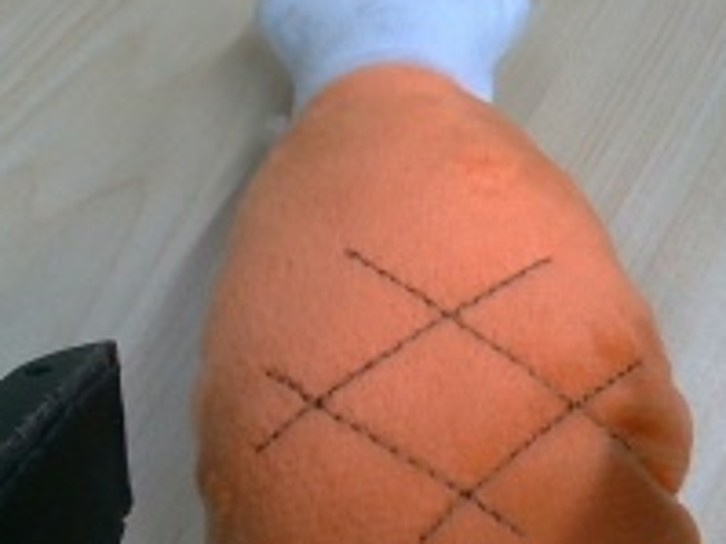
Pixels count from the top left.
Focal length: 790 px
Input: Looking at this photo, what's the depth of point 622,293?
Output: Its depth is about 116 mm.
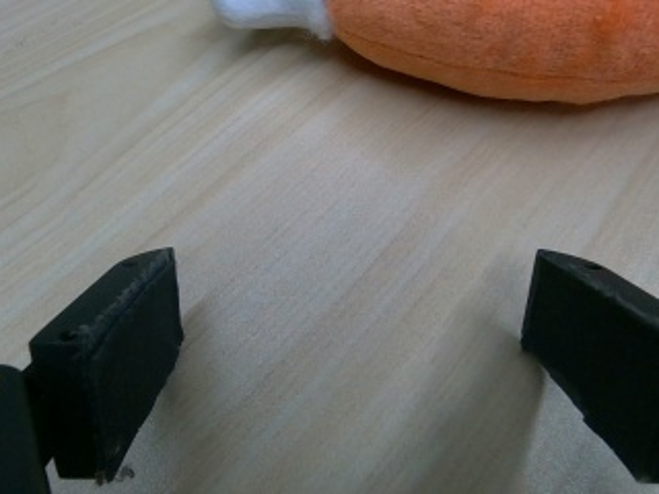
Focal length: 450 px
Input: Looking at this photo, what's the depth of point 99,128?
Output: Its depth is about 134 mm.
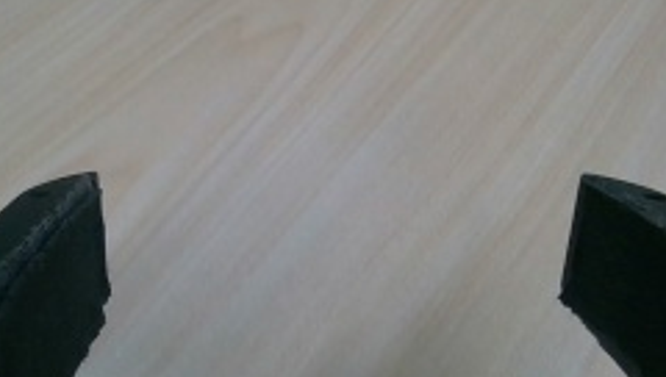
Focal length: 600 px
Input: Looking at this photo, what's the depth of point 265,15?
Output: Its depth is about 222 mm.
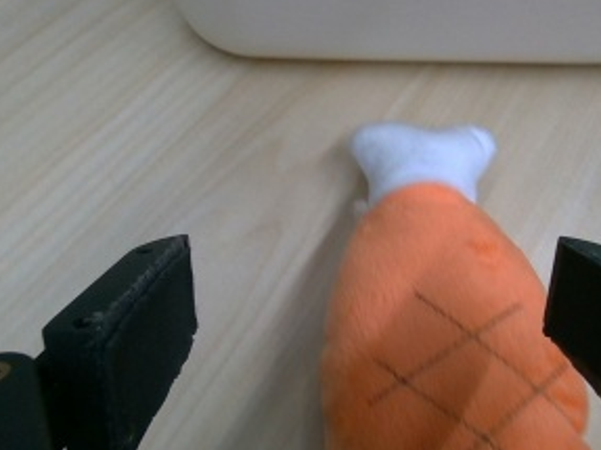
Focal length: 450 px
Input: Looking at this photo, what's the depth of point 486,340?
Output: Its depth is about 114 mm.
